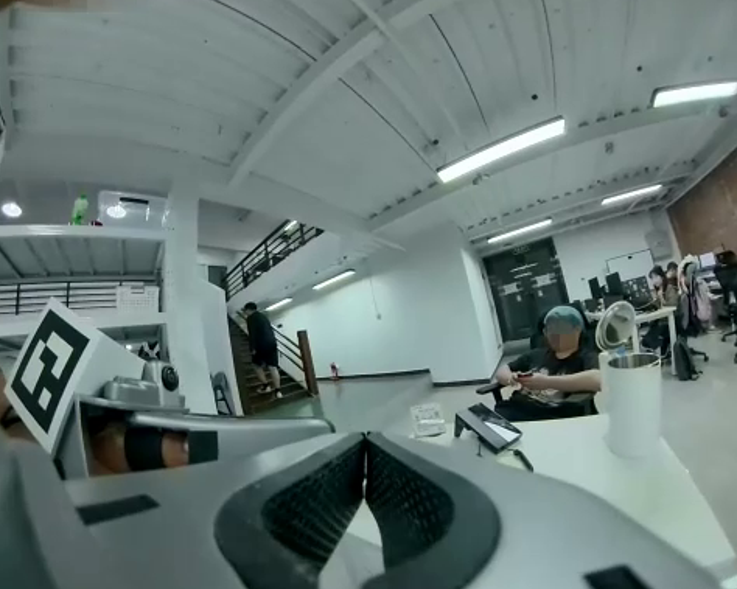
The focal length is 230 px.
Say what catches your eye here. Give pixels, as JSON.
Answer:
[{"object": "kettle", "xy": [633, 403]}]

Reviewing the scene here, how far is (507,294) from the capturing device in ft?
15.70

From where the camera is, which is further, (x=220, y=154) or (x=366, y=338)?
(x=366, y=338)

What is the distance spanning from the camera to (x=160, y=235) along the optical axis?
95.1 cm

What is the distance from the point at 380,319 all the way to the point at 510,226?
10.431ft

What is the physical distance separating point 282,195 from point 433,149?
1624 millimetres

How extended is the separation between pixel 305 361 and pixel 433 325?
2469mm

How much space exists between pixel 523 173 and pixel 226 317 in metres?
4.74

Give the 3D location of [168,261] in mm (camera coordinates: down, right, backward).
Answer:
(-184, -983, -960)

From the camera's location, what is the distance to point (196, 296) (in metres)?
1.40

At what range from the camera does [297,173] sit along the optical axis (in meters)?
2.23

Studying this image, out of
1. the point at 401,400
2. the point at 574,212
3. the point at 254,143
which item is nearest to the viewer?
the point at 254,143

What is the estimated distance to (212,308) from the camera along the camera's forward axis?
3.34 meters

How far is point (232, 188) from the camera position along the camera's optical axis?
73.71 inches

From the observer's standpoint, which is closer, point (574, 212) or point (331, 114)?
point (331, 114)

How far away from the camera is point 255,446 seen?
9.1 cm

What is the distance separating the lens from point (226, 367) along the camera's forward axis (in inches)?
122.73

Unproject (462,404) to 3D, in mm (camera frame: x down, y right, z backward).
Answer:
(1493, 1296, -2857)
